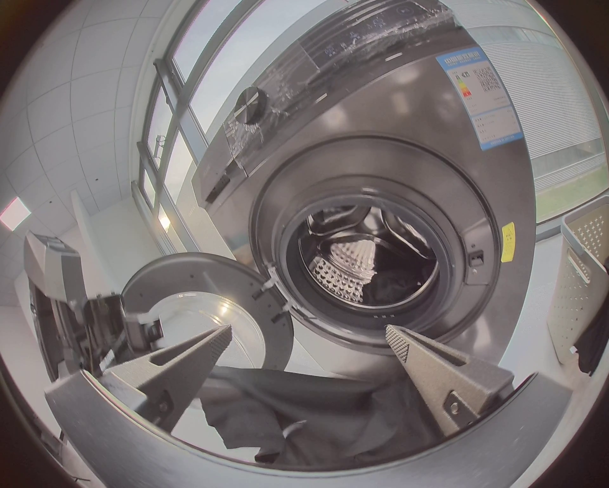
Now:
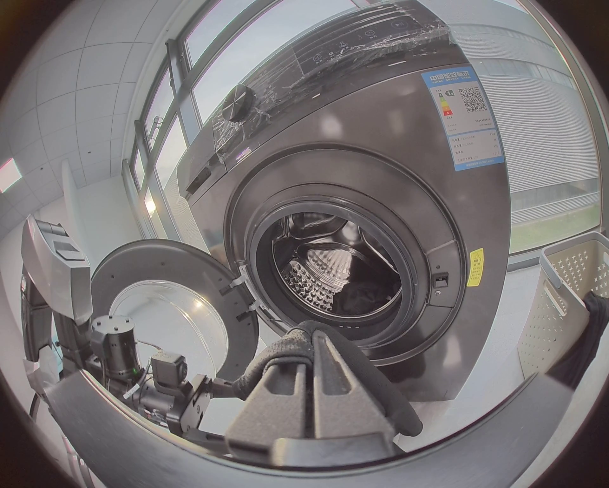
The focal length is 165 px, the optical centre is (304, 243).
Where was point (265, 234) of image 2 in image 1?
[294, 233]
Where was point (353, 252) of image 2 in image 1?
[377, 241]
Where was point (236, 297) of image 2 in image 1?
[269, 299]
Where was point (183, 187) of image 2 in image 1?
[201, 198]
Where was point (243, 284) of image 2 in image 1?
[274, 286]
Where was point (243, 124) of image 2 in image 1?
[259, 125]
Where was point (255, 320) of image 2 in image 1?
[289, 321]
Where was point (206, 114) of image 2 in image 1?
[207, 126]
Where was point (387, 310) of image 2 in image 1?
[422, 295]
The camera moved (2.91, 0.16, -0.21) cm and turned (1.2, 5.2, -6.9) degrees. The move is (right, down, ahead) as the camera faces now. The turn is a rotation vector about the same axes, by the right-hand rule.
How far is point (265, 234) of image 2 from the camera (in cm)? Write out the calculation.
In image 1: (294, 233)
Lens distortion: small
Without the rotation = (294, 233) rotated by (-1.2, -5.2, 6.9) degrees = (280, 234)
Shift in x = 280 - 265 = 15 px
Pixels from centre = 280 - 304 = -24 px
Depth = (focal length * move right - pixels from centre * move ahead) / shift = (165 * 2.91 - (-24) * (-0.21)) / 15 = (480.15 - 5.04) / 15 = 475.11 / 15 = 31.7 cm
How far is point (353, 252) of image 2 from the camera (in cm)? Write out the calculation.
In image 1: (377, 241)
Lens distortion: small
Without the rotation = (377, 241) rotated by (-1.2, -5.2, 6.9) degrees = (359, 252)
Shift in x = 359 - 353 = 6 px, too small to triangulate
Depth by eye ≈ 54.8 cm
